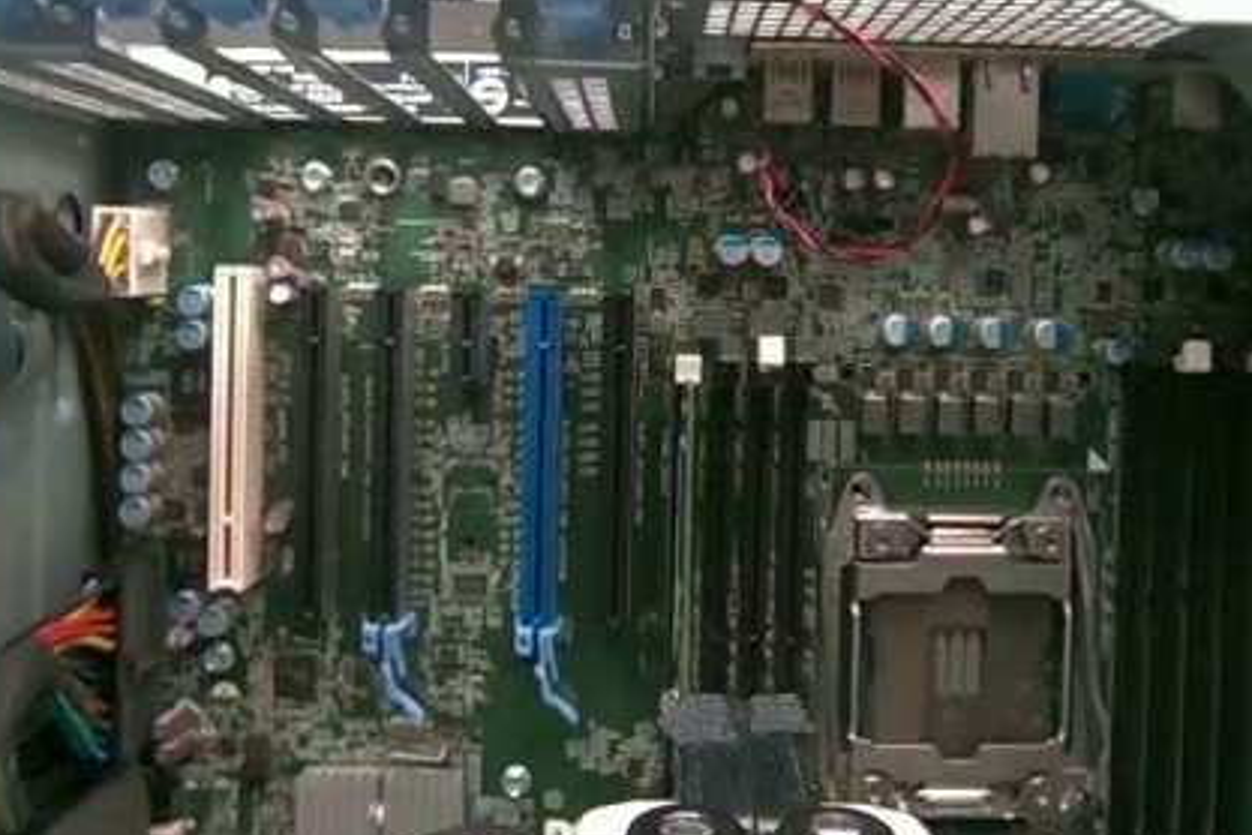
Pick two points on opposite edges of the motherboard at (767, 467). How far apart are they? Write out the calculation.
Physical size ~ 28.0 cm
Opposite edges: (122, 539), (1122, 428)
Size in the image = sqrt((1122 - 122)**2 + (539 - 428)**2) = 1006 px
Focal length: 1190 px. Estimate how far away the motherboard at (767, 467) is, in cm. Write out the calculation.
Depth = focal length * physical size / size in the image = 1190 * 28.0 / 1006 = 33.1 cm
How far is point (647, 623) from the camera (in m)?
0.328
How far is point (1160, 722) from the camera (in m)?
0.329
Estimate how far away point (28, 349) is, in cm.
28.3
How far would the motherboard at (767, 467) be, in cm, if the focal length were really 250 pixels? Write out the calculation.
Depth = focal length * physical size / size in the image = 250 * 28.0 / 1006 = 7.0 cm
